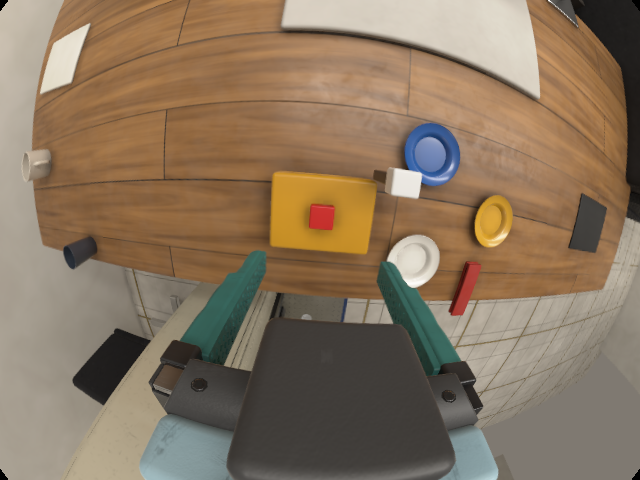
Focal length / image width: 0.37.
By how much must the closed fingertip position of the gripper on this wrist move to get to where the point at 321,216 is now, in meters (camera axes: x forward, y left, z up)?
(0.173, 0.000, 0.053)

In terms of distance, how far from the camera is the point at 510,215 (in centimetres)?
38.3

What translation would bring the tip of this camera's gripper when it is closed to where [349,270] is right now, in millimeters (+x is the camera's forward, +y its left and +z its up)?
(276, -54, -38)

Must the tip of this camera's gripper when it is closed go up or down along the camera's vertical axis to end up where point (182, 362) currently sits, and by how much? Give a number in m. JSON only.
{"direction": "down", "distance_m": 0.020}

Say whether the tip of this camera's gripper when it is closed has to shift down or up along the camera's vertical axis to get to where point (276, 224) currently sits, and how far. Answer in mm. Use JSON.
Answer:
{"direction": "up", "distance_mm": 43}

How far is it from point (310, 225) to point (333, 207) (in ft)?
0.140

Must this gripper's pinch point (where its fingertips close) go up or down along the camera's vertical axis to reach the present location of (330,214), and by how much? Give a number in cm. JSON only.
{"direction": "up", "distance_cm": 5.6}

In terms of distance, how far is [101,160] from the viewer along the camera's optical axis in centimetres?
36.5

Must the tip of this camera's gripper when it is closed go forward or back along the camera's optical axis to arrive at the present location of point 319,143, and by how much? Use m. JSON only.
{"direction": "forward", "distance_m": 0.201}

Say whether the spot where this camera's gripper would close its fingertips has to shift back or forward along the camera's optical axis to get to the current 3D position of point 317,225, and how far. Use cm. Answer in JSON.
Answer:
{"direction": "forward", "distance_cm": 17.8}

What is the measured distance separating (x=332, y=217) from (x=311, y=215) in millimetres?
30

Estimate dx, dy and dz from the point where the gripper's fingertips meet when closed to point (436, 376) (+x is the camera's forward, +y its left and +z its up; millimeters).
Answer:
(-111, -33, -21)

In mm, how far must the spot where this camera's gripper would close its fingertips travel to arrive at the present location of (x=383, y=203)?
270

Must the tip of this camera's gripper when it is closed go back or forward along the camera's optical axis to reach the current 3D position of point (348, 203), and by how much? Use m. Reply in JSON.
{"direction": "forward", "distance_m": 0.184}

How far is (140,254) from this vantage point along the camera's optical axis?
441 mm

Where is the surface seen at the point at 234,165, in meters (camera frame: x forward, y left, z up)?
(0.381, 0.149, 0.130)

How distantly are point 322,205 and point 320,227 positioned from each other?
0.032 metres

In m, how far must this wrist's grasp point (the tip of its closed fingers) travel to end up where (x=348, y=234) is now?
0.206

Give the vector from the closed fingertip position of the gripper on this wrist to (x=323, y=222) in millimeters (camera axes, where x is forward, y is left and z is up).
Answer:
(176, -3, 45)

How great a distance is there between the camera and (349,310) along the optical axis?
1.353 meters
